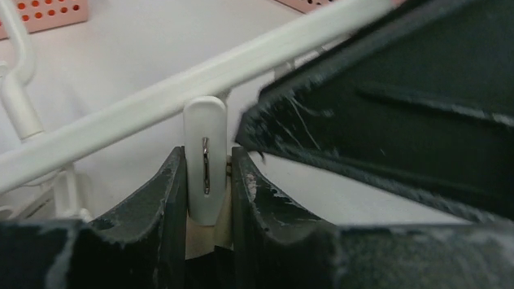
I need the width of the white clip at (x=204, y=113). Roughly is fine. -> 14 mm.
